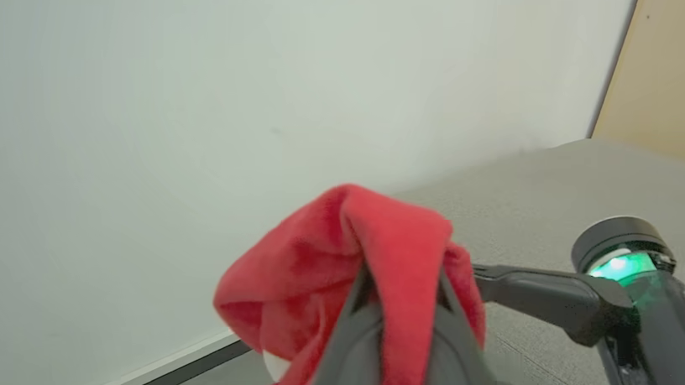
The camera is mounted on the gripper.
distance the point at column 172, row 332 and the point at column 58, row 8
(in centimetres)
48.5
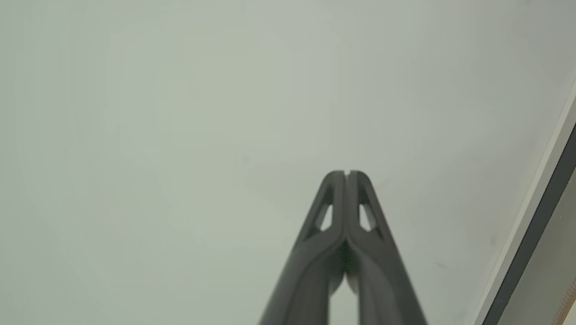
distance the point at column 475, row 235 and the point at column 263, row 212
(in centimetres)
43.9
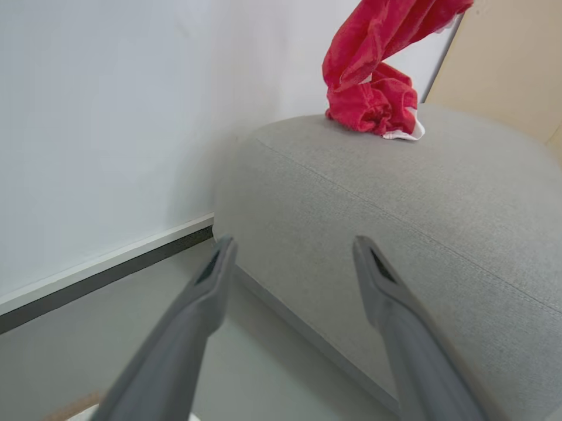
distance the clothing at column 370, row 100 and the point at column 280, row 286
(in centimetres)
32.4
